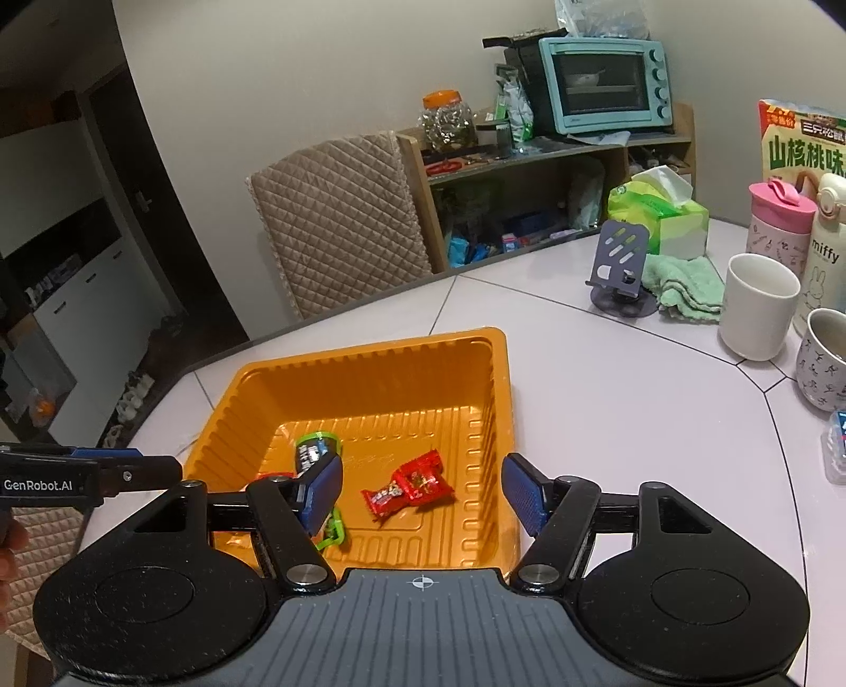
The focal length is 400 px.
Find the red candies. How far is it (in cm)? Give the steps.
Pixel: (410, 485)
Endpoints: (403, 495), (443, 475)
Apparent size = √((443 − 403)² + (495 − 475)²) = 45 px
True size ≈ 3.4 cm
Distance = focal length × true size / apparent size = 400 × 3.4 / 45 = 30.2 cm
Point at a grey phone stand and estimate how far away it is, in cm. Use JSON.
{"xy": [622, 263], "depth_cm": 38.3}
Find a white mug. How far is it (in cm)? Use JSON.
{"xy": [759, 306], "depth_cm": 25.9}
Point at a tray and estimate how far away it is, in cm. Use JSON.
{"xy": [369, 381], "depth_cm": 37.0}
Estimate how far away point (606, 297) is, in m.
0.440
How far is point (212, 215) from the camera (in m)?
1.158
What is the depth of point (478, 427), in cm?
34.0
